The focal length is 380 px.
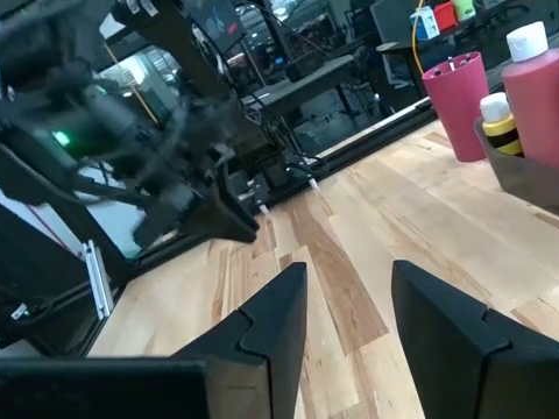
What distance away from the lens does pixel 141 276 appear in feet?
2.583

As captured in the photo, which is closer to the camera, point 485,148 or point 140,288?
point 485,148

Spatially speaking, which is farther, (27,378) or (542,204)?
(542,204)

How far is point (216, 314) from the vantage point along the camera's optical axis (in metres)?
0.501

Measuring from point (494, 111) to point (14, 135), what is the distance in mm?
424

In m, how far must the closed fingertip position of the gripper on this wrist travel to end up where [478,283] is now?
0.258

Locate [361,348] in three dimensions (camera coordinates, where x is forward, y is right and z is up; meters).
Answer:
(0.320, 0.071, -0.120)

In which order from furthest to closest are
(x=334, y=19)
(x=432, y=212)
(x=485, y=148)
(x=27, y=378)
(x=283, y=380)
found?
(x=334, y=19)
(x=432, y=212)
(x=485, y=148)
(x=283, y=380)
(x=27, y=378)

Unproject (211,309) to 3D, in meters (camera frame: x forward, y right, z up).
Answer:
(0.521, -0.090, -0.134)

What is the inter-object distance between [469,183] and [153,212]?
1.229ft

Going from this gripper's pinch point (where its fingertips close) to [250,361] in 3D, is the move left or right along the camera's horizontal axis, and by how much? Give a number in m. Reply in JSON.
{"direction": "left", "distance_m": 0.027}

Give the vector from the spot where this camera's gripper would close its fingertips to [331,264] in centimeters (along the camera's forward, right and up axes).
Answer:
(35.3, 4.2, -4.9)

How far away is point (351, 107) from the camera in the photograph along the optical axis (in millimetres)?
3709

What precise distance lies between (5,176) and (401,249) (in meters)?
0.362

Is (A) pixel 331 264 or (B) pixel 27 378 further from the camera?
(A) pixel 331 264

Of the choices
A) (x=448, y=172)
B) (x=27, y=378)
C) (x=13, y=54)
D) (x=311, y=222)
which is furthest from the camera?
(x=311, y=222)

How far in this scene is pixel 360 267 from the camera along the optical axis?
42.4 cm

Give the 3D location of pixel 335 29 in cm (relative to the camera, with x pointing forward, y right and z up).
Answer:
(368.4, 56.3, 177.6)

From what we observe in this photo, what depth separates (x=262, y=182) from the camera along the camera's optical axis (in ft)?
2.618

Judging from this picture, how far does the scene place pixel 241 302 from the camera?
494mm

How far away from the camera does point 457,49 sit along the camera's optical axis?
116.27 inches

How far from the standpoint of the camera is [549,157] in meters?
0.313

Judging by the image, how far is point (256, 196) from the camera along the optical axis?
769mm

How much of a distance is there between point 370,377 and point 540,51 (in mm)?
300

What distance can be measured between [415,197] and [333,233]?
0.404 ft

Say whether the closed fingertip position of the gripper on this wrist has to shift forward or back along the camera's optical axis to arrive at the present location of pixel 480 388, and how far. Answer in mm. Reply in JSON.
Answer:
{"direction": "back", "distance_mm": 51}

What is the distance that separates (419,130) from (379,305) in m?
0.473
